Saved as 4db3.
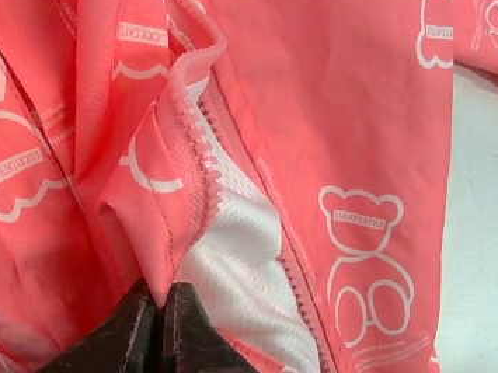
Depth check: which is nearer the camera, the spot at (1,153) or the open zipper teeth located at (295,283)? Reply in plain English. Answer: Pretty sure it's the spot at (1,153).
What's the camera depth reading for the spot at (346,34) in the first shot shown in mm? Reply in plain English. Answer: It's roughly 197 millimeters from the lens.
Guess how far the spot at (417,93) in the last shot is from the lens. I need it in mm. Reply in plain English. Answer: It's 208 millimeters away.
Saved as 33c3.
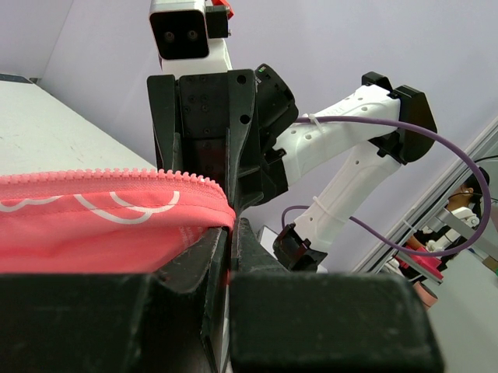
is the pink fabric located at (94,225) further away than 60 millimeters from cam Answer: Yes
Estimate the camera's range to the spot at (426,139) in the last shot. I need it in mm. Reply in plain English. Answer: 439 millimeters.
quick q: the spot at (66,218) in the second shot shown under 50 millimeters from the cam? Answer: No
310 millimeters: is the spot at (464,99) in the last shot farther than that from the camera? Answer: Yes
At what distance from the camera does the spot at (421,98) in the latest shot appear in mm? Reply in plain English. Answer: 393 millimeters, roughly.
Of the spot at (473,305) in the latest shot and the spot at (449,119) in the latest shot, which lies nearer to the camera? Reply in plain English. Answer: The spot at (449,119) in the latest shot is nearer.
